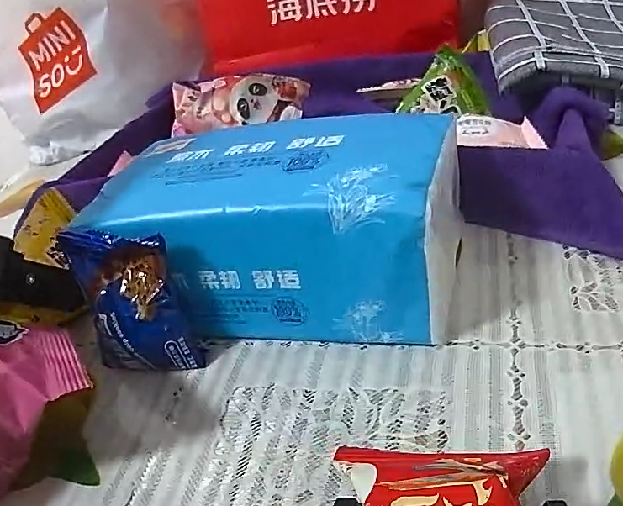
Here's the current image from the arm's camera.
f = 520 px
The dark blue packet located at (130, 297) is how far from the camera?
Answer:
187 millimeters
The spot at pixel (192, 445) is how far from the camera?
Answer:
165 millimeters
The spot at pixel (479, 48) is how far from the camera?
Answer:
408 millimeters
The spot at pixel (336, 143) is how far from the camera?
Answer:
193 millimeters
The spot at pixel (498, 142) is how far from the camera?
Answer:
265 millimeters
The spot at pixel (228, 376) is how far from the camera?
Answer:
189 millimeters
